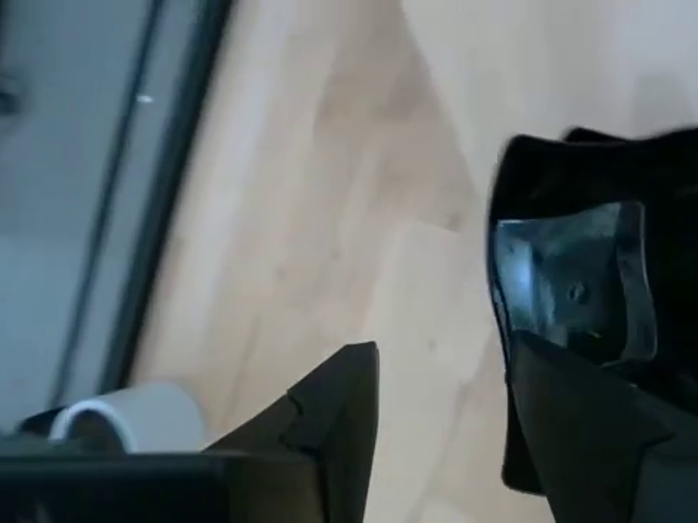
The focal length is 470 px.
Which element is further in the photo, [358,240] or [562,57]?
[358,240]

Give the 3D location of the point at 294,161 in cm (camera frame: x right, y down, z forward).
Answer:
(-4.6, -8.6, 41.2)

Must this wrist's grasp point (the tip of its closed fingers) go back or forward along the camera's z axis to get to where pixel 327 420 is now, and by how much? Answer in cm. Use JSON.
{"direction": "back", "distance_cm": 4.1}

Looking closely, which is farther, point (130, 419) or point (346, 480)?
point (130, 419)

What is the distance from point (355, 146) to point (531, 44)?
210 millimetres

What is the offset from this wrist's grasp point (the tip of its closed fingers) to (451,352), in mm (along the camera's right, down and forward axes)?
(57, 48, 242)

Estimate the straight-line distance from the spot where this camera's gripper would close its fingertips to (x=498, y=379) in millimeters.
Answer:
251

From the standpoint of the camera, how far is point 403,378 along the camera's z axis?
36.6cm

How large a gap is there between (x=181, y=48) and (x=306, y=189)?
8.85 inches

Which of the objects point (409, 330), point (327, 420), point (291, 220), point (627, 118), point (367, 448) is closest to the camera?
point (327, 420)

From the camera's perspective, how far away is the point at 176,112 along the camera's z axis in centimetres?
45.8

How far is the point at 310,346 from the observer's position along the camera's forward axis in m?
0.404

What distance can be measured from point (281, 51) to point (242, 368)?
0.283m

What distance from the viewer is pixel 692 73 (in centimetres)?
16.3

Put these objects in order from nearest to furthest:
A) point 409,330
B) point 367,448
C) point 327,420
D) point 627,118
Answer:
point 327,420, point 367,448, point 627,118, point 409,330

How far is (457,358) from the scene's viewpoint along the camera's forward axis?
13.69 inches

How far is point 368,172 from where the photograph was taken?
38.1 centimetres

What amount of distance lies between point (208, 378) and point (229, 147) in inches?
8.44

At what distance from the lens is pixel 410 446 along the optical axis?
1.191 ft

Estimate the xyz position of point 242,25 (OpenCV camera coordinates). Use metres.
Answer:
(-0.096, -0.214, 0.438)

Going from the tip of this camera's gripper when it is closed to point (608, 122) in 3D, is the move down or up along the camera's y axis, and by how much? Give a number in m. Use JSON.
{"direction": "up", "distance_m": 0.075}

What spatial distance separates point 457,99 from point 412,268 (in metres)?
0.180

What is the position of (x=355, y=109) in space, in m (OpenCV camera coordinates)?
(0.006, -0.124, 0.386)

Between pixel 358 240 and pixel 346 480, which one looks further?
pixel 358 240

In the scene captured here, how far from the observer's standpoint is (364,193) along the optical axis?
0.383m

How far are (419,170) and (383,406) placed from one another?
188 mm

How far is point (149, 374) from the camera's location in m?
0.484
